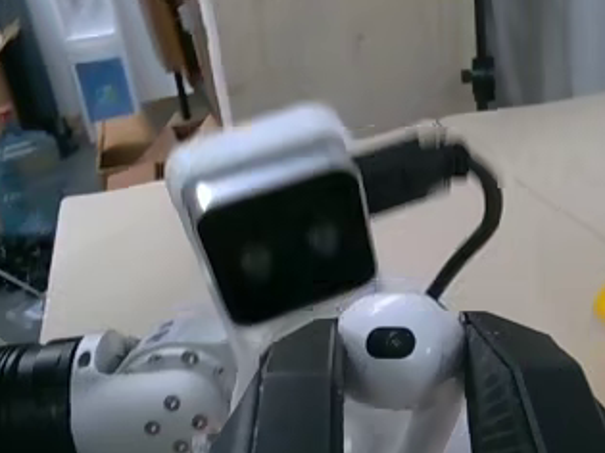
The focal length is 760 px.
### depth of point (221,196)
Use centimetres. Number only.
17.9

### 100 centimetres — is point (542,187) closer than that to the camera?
Yes

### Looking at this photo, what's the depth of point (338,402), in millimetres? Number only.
75

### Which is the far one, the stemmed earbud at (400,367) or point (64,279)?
point (64,279)

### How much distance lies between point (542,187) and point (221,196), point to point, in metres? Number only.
0.491

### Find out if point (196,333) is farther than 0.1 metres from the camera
Yes

